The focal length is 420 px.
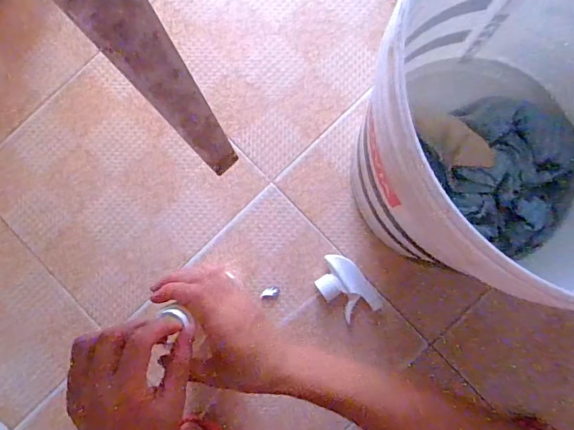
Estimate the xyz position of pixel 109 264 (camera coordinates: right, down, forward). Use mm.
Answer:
(-240, 67, 560)

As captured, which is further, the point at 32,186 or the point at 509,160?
the point at 32,186

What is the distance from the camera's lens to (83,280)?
1.833ft

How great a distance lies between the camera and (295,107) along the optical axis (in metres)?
0.582

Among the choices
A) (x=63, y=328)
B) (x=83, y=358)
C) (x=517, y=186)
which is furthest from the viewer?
(x=63, y=328)

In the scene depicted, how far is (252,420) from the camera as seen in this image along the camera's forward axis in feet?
1.761

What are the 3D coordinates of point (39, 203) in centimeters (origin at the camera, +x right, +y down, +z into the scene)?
(-34.2, -1.6, 57.0)

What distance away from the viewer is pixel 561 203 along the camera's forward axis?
51.8 centimetres

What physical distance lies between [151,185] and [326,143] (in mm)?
246

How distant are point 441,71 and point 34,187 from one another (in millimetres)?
579

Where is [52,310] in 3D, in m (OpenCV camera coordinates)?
(-0.318, 0.129, 0.557)

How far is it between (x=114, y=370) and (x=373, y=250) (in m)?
0.371

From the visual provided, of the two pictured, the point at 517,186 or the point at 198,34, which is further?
the point at 198,34

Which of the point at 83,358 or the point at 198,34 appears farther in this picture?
the point at 198,34

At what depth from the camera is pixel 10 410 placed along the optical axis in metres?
0.532

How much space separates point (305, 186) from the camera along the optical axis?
1.863ft

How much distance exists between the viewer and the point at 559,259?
575 millimetres

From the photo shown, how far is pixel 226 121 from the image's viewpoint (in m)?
0.582

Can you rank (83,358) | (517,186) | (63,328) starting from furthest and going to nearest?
(63,328), (517,186), (83,358)

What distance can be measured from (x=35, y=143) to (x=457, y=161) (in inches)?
22.06

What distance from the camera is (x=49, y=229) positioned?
0.566m

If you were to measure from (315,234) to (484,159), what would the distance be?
22.3 cm

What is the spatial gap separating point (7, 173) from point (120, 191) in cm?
16.1
